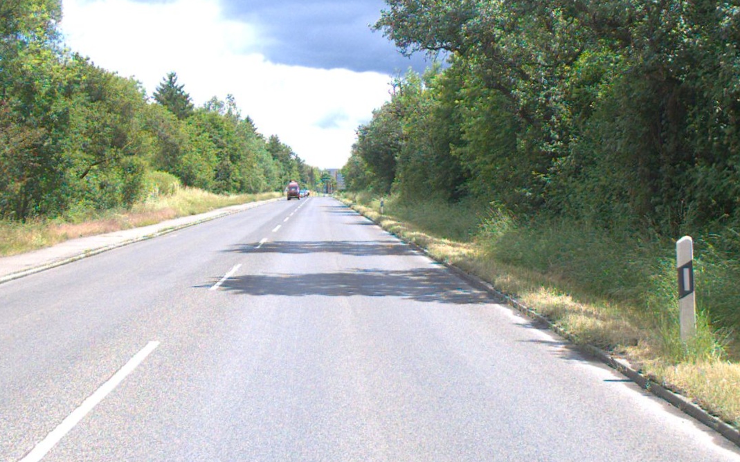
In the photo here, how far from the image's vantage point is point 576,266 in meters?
19.7

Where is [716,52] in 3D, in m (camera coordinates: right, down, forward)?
(4.93, -2.42, 15.90)

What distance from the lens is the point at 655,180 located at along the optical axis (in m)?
19.7

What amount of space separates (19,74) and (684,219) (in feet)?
80.3

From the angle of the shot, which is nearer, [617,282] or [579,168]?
[617,282]

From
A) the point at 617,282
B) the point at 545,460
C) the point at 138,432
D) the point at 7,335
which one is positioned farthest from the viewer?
the point at 617,282

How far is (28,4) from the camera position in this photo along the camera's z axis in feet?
116

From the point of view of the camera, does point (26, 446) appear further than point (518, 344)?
No

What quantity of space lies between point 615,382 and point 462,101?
130 ft

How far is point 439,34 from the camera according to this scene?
29.2m

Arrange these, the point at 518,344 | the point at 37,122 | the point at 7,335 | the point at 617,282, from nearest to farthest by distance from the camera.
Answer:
the point at 518,344 < the point at 7,335 < the point at 617,282 < the point at 37,122

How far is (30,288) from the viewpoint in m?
19.4

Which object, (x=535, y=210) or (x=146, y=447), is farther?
(x=535, y=210)

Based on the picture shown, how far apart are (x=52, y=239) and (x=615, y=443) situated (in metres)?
28.6

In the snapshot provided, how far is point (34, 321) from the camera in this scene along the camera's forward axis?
1374cm

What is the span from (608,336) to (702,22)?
7.48 m

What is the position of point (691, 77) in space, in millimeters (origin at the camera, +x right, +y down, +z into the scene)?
(5115, -2339, 17797)

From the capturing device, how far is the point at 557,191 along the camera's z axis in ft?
98.5

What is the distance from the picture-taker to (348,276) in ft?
65.4

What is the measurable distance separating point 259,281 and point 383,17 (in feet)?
50.7

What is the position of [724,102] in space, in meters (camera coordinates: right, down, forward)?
(5.10, -1.77, 16.09)

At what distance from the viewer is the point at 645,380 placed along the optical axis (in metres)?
9.17

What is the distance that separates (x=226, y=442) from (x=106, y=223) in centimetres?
3641
